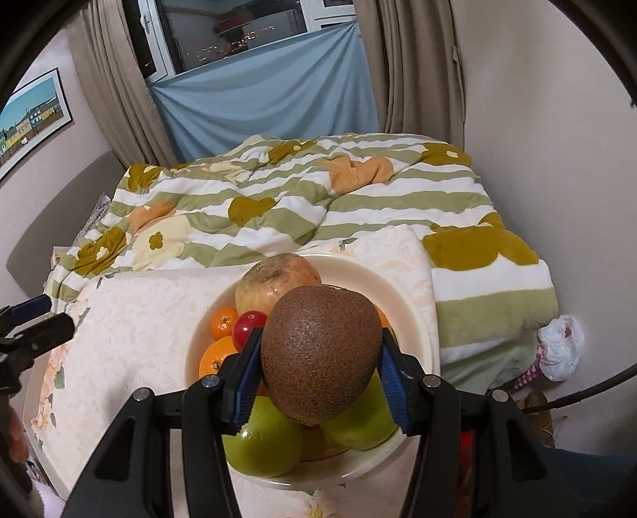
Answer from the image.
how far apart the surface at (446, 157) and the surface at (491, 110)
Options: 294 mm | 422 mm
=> 294 mm
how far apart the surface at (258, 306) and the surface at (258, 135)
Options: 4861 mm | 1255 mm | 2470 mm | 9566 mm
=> 1255 mm
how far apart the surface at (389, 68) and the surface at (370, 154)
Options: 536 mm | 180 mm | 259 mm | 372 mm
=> 536 mm
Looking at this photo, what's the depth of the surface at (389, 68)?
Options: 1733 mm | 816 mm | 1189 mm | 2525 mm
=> 816 mm
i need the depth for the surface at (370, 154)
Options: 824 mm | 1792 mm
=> 824 mm
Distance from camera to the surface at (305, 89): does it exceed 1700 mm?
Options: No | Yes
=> No
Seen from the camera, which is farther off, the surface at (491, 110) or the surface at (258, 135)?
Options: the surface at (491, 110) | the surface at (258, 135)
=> the surface at (258, 135)
